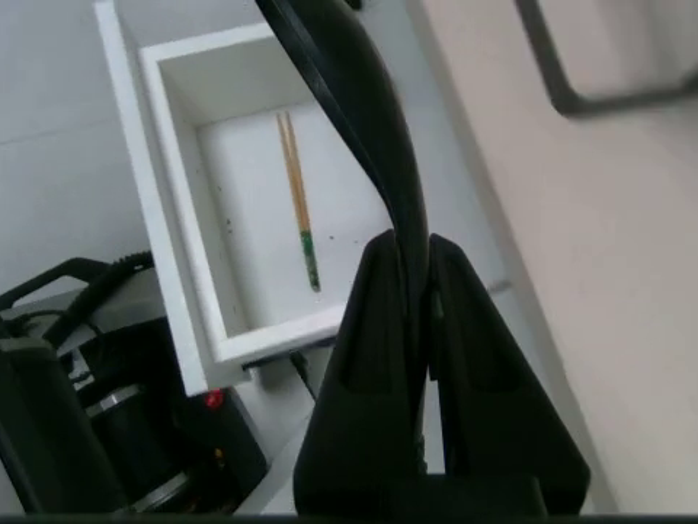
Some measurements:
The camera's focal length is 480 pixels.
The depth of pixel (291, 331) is 435 millimetres.
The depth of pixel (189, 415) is 697 millimetres.
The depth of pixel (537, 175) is 164 millimetres.
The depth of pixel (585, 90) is 169 millimetres.
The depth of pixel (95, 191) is 995 millimetres.
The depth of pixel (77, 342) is 700 millimetres.
